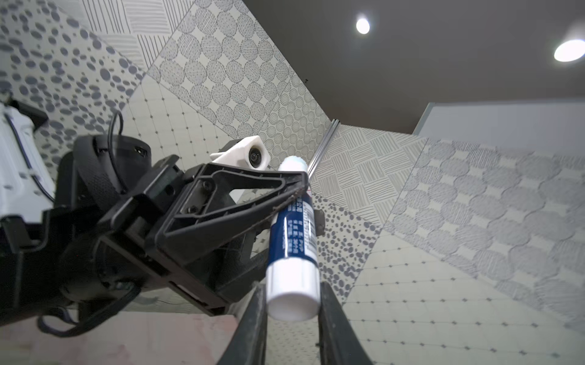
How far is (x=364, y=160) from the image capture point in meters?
0.818

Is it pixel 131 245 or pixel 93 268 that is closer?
pixel 131 245

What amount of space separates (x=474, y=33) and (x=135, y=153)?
208.2cm

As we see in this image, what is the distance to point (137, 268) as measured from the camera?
12.2cm

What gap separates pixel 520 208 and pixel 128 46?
39.57 inches

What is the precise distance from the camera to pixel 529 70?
4.523 feet

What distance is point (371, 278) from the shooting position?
625mm

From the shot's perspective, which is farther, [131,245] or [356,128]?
[356,128]

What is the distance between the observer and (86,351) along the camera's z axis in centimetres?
46.8

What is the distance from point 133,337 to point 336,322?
29.26 inches

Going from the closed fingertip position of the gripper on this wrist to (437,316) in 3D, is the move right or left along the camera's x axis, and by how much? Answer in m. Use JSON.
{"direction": "right", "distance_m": 0.358}

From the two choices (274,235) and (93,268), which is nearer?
(274,235)

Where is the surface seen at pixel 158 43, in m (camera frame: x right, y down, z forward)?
(-0.340, -0.326, 0.529)

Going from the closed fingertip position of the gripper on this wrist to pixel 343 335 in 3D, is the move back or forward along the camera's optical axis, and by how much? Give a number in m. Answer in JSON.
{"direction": "back", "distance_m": 0.029}

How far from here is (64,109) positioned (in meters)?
0.465

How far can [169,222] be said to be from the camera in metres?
0.104

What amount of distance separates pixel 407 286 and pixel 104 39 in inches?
37.42

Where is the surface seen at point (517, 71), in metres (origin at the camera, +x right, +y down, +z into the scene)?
(1.592, -0.693, 1.423)

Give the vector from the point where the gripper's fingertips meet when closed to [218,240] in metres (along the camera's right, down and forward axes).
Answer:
(-0.037, -0.021, 0.010)

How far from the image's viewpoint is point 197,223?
0.102 m

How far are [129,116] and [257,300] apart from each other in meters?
0.639

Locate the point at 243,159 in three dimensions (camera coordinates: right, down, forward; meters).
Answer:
(-0.043, -0.017, 0.193)

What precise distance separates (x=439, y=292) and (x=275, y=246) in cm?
61.3

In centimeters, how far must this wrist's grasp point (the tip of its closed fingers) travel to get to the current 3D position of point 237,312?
97.2

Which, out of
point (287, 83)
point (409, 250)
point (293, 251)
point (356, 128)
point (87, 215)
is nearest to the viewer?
point (293, 251)

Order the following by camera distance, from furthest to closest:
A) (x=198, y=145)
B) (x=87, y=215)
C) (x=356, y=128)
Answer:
(x=356, y=128) > (x=198, y=145) > (x=87, y=215)

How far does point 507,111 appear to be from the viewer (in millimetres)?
687
